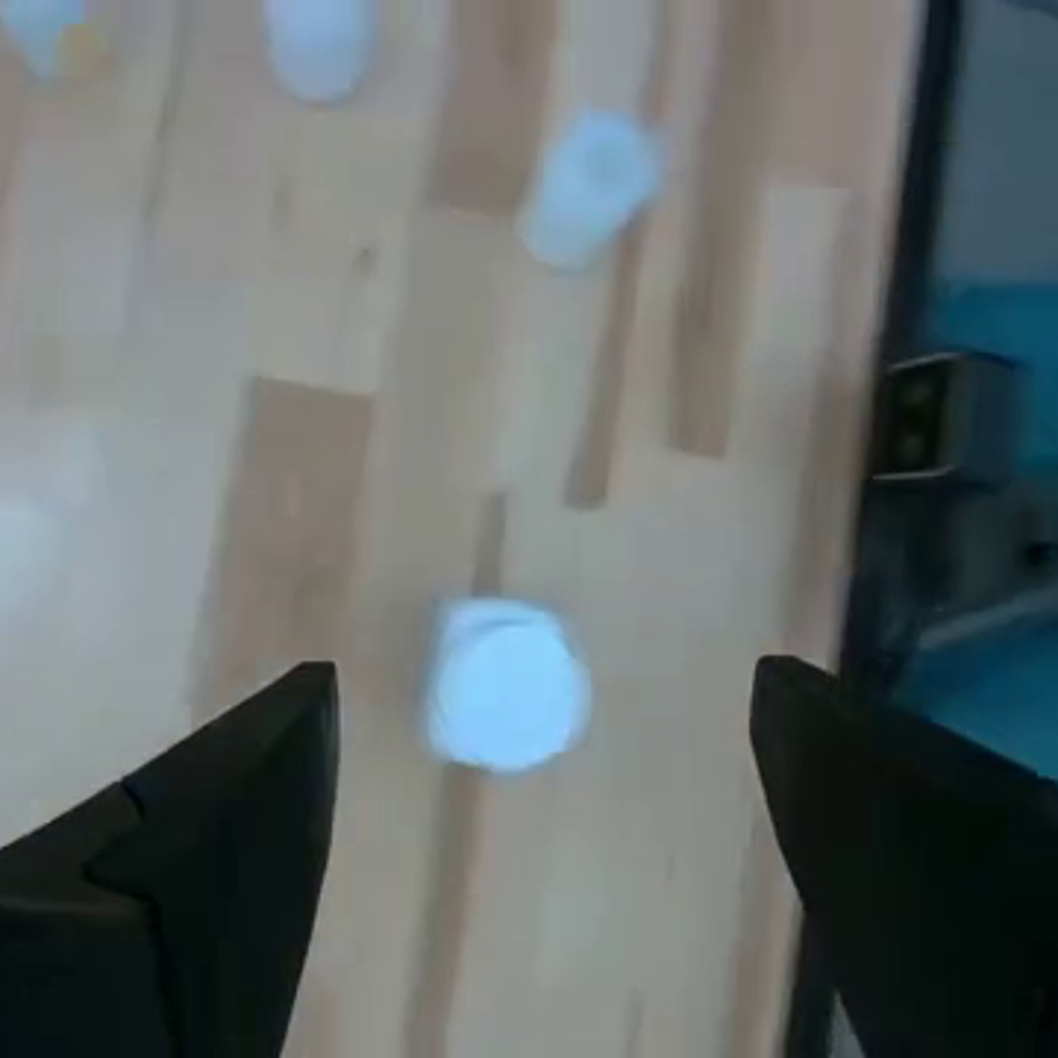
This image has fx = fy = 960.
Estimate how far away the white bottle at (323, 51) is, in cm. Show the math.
True span ~ 3.5 cm
Endpoints: (268, 51), (371, 51)
Span in the image = 371 - 268 = 103 px
Depth = focal length * true span / span in the image = 960 * 3.5 / 103 = 32.6 cm
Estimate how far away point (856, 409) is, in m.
0.370
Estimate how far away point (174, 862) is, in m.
0.062
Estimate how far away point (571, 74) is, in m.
0.355
